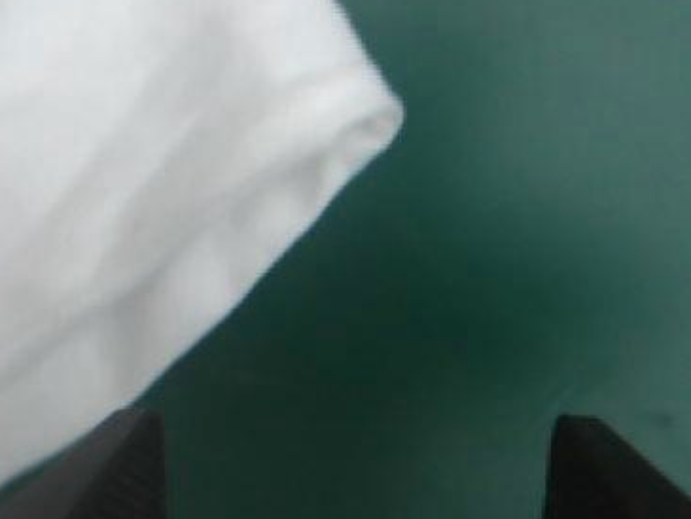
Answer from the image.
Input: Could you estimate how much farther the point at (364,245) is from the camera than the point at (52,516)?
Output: Estimated 2.3 inches.
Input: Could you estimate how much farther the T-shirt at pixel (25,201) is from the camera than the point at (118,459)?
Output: Estimated 1.8 inches.
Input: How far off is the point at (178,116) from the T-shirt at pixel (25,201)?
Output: They're about 1.1 inches apart.
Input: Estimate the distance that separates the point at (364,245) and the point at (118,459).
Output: Best guess: 2.4 inches.
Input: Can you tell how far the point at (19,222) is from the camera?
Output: It's roughly 5.8 inches from the lens.
